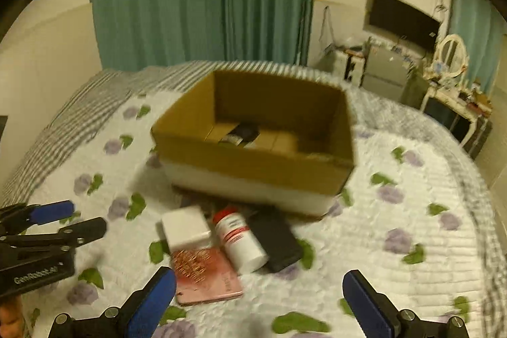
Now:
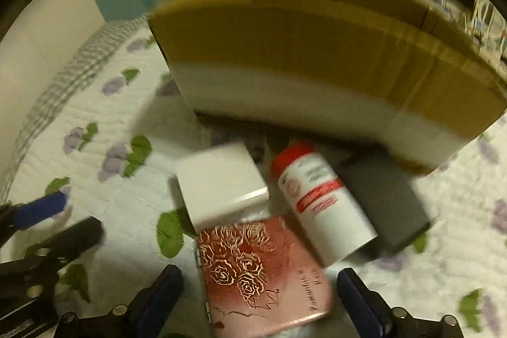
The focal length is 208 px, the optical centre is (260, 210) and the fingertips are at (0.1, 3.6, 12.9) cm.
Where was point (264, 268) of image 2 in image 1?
[205, 270]
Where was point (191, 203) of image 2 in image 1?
[169, 237]
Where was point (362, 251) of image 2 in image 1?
[265, 267]
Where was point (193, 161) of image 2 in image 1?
[171, 214]
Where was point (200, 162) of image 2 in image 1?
[175, 215]
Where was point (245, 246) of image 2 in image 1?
[196, 260]
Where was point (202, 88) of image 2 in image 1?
[178, 174]
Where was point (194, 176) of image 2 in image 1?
[171, 222]
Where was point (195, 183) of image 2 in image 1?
[172, 226]
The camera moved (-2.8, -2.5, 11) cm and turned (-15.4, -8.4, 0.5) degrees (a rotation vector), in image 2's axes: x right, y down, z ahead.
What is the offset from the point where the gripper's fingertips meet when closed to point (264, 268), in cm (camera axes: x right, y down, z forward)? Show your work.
Match in image 1: (205, 270)
Lens distortion: too large to triangulate
Depth ≈ 10.6 cm
Right of the camera = (x - centre x) · depth / focal length = (264 - 260) · 10.6 / 208 = 0.2 cm
Down from the camera = (y - centre y) · depth / focal length = (268 - 210) · 10.6 / 208 = 3.0 cm
From the fingertips = (right, down, depth) - fingertips = (0.2, 3.0, 10.6) - (0.1, 3.6, 12.9) = (0.1, -0.6, -2.3) cm
Would closing now pinch that exact spot? maybe
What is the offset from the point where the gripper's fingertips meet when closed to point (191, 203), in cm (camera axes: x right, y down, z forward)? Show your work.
Match in image 1: (169, 237)
Lens distortion: too large to triangulate
Depth ≈ 11.3 cm
Right of the camera ≈ -3.9 cm
Down from the camera ≈ -0.4 cm
From the fingertips = (right, down, depth) - fingertips = (-3.9, -0.4, 11.3) - (0.1, 3.6, 12.9) = (-4.0, -4.0, -1.6) cm
Would closing now pinch that exact spot? no
